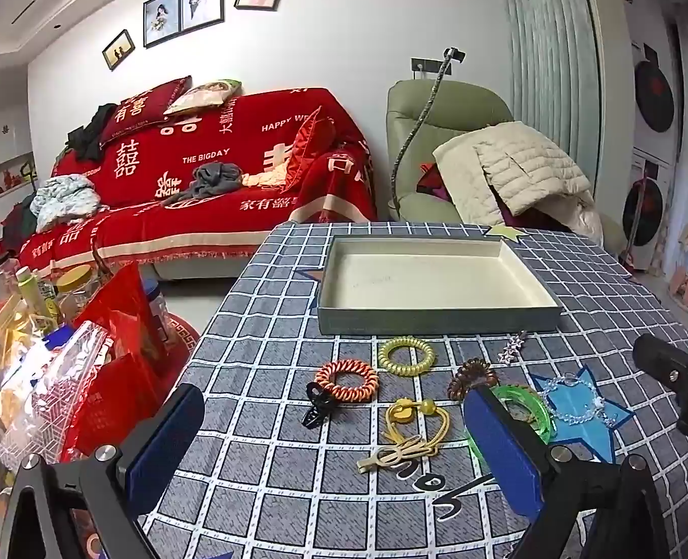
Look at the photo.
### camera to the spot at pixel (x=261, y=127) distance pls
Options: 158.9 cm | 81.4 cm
158.9 cm

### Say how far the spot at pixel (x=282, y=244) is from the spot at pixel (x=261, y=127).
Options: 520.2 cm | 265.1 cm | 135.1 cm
135.1 cm

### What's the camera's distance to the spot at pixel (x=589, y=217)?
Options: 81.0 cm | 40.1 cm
81.0 cm

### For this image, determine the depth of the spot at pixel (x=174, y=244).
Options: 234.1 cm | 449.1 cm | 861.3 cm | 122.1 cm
122.1 cm

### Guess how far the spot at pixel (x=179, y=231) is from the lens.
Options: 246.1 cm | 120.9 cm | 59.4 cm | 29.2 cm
120.9 cm

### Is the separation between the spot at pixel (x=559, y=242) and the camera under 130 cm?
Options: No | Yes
Yes

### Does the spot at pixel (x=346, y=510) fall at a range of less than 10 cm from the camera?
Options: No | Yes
No

